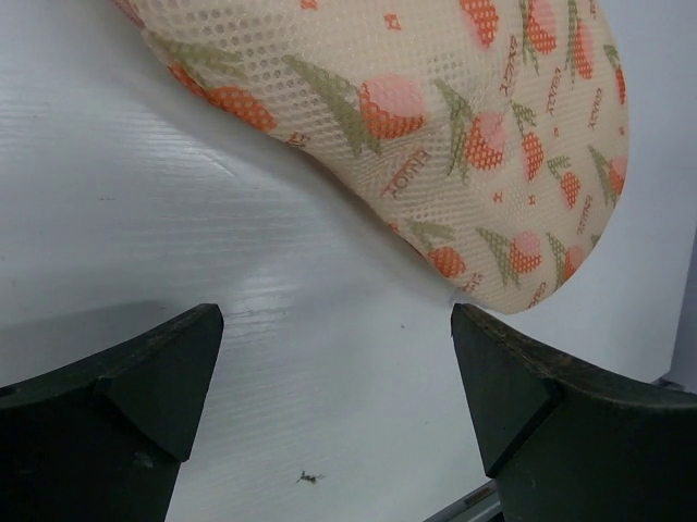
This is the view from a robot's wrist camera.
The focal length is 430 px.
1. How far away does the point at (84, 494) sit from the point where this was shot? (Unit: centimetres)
7.6 centimetres
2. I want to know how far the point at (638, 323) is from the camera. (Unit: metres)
0.444 metres
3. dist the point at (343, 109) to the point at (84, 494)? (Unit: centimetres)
12.1 centimetres
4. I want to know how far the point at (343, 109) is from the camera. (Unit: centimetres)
14.0 centimetres
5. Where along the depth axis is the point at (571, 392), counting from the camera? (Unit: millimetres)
74 millimetres
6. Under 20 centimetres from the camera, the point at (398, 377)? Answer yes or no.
no
